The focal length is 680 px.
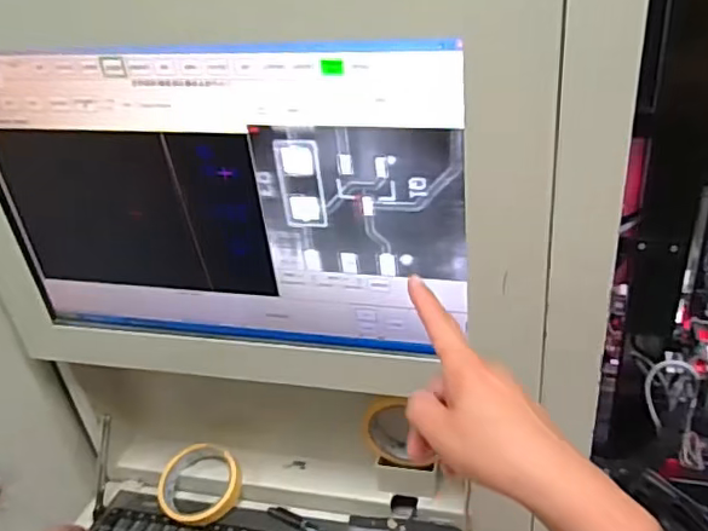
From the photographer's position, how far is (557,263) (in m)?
0.48

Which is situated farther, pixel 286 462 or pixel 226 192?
pixel 286 462

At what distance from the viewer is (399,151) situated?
0.49 metres

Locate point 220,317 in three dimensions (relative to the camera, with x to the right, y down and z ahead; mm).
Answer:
(-121, 48, 625)

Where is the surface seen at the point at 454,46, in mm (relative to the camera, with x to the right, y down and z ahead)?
(64, -137, 437)

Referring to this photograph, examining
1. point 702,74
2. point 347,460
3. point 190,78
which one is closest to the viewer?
point 190,78

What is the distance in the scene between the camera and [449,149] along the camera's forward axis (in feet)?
1.56

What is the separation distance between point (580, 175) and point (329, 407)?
44.1 cm

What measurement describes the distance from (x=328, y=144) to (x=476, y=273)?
0.14 metres

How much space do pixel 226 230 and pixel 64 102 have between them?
0.506 ft

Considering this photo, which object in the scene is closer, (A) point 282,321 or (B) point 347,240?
(B) point 347,240

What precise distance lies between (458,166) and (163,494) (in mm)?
512

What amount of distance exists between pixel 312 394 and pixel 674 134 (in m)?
0.48

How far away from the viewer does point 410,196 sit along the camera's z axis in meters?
0.50

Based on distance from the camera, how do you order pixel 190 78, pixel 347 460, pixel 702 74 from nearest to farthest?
pixel 190 78 < pixel 702 74 < pixel 347 460

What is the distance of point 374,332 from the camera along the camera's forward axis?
58.0 cm

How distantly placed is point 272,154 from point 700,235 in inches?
21.93

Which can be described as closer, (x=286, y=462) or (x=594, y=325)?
(x=594, y=325)

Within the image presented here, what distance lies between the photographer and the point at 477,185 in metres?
0.47

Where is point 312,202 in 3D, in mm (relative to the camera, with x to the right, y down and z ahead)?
(-31, -48, 531)

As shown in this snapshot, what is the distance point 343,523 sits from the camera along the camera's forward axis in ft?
2.32

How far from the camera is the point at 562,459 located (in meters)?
0.34

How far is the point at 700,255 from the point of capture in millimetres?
812
